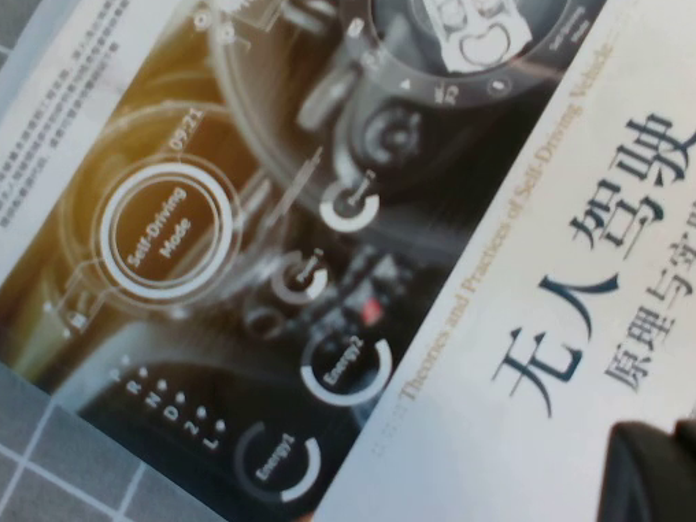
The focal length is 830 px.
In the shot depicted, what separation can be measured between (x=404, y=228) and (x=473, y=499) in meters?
0.064

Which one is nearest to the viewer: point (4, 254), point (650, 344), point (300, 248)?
point (650, 344)

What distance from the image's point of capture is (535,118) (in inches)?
7.80

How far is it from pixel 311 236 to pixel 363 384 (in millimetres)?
39

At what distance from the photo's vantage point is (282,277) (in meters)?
0.204

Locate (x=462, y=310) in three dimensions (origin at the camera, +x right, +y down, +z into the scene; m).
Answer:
(0.026, 0.011, 0.190)

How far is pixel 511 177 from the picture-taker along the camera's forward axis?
0.196 metres

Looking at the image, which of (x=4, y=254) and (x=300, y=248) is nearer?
(x=300, y=248)

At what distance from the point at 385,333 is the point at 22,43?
0.702ft

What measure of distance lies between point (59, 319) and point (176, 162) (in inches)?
2.02

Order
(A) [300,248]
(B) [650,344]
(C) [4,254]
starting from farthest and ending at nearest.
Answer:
(C) [4,254] → (A) [300,248] → (B) [650,344]

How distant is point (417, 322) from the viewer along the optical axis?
0.630ft

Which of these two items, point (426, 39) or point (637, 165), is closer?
point (637, 165)

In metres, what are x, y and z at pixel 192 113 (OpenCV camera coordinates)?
(-0.042, -0.040, 0.223)

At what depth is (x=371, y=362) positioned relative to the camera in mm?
192

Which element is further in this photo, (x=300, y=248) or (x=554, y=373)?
(x=300, y=248)

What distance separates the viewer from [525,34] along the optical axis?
8.04 inches

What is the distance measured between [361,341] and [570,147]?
0.066m

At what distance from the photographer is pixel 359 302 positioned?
197 millimetres

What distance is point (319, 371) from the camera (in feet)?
0.639

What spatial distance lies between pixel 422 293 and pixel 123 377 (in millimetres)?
78

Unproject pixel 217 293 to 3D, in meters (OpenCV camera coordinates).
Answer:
(-0.033, 0.008, 0.207)

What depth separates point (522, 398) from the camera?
0.596 ft
